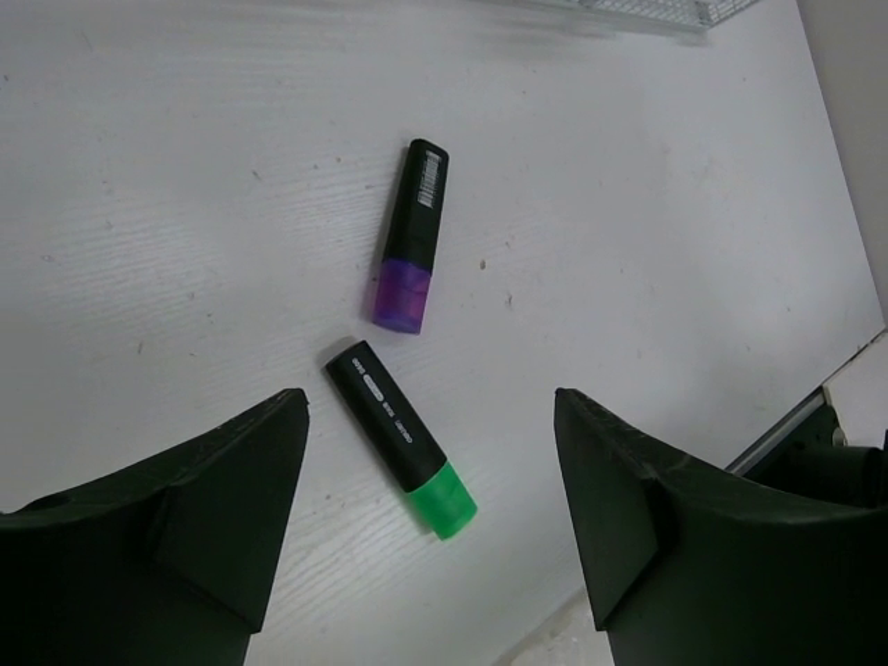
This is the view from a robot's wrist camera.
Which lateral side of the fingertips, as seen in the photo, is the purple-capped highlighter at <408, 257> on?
Left.

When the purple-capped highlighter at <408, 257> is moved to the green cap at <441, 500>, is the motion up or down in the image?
Down.

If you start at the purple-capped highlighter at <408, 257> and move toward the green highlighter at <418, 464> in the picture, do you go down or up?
Down.

